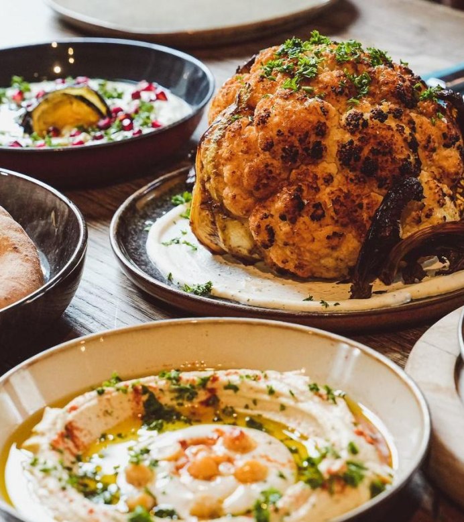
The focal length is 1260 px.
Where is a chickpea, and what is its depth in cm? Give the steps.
Location: (206, 507)
Opposite edges: (191, 507), (222, 508)
Apparent size = sqrt((222 - 191)**2 + (508 - 507)**2) = 31 px
True size ~ 1.1 cm
Depth = focal length * true size / apparent size = 1260 * 1.1 / 31 = 44.7 cm
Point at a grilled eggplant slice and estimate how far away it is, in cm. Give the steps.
Location: (66, 110)
Opposite edges: (23, 121), (104, 101)
Apparent size = sqrt((104 - 23)**2 + (121 - 101)**2) = 83 px
True size ~ 5.6 cm
Depth = focal length * true size / apparent size = 1260 * 5.6 / 83 = 85.0 cm
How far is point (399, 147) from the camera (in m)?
0.613
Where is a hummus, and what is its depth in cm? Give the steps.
Location: (202, 450)
Opposite edges: (9, 458), (384, 445)
Apparent size = sqrt((384 - 9)**2 + (458 - 445)**2) = 375 px
True size ~ 14.0 cm
Depth = focal length * true size / apparent size = 1260 * 14.0 / 375 = 47.0 cm
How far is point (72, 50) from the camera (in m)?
0.982
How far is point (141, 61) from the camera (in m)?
0.958
